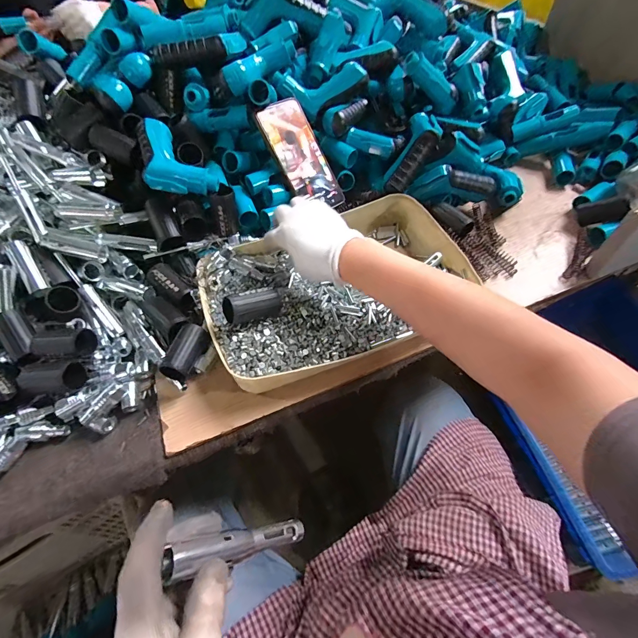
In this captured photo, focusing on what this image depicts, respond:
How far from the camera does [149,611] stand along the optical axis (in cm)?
21.4

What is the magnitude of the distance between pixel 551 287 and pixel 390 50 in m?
0.433

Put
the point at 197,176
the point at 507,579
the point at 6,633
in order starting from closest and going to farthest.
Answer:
the point at 507,579 < the point at 197,176 < the point at 6,633

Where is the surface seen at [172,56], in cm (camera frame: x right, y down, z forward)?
(-20.7, -37.2, 49.2)

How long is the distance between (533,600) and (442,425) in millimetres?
323

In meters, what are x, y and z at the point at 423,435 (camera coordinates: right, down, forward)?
(0.159, 0.177, 0.529)

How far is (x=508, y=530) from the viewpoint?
41.8cm

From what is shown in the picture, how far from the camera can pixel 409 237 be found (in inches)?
21.34

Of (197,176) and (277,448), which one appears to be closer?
(197,176)

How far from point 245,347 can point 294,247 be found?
5.03 inches

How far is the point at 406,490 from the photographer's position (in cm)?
49.5

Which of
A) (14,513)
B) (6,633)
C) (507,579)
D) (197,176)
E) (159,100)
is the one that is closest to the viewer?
(507,579)

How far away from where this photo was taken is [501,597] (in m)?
0.234

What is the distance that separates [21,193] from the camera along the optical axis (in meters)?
0.443

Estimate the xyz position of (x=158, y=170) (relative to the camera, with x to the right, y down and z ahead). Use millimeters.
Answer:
(-199, -184, 431)

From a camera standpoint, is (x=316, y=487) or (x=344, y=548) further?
(x=316, y=487)

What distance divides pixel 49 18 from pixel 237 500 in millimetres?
1275

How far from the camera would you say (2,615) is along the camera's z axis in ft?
2.268

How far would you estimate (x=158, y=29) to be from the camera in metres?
0.497

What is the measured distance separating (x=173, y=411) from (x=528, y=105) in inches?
30.30

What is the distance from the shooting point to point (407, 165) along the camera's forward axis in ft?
1.687

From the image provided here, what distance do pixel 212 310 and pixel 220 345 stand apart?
0.062 metres

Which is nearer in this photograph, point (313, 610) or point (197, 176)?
point (313, 610)
